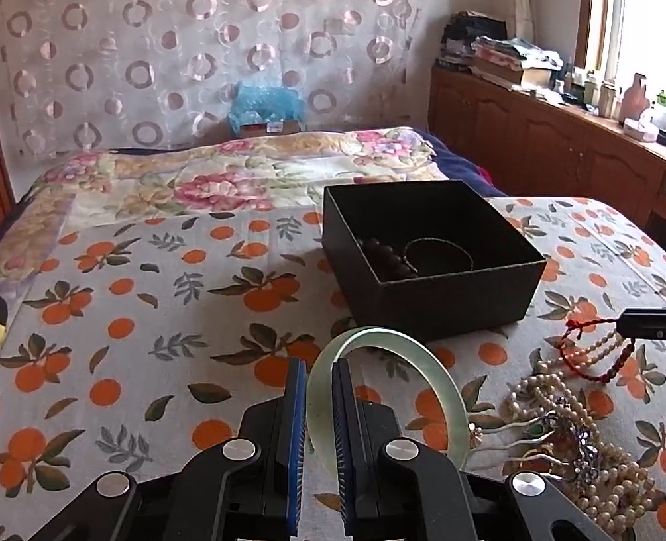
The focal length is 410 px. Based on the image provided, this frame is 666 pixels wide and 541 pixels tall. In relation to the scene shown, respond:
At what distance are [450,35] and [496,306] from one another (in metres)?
2.262

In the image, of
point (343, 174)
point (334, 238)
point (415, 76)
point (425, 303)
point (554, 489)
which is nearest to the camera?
point (554, 489)

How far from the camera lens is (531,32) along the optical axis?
174.9cm

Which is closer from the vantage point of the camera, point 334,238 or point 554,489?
point 554,489

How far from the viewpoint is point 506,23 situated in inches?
71.47

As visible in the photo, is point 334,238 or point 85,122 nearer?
point 334,238

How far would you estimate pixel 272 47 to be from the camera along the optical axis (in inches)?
73.20

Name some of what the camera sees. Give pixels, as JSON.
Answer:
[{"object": "jade bangle", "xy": [387, 382]}]

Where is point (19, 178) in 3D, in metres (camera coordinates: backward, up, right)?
(-1.697, 0.503, -1.701)

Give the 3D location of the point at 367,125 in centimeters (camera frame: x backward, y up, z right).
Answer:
(-217.5, 80.9, 19.6)

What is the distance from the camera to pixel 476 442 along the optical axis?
204 mm

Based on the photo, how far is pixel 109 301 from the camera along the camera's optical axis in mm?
279

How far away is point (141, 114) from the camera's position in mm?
1804

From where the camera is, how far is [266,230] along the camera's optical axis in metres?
0.368

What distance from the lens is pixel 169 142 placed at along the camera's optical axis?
1.935 meters

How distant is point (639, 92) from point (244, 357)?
1758mm

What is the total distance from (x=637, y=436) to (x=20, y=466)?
1.253ft

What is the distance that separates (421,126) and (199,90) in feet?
4.236
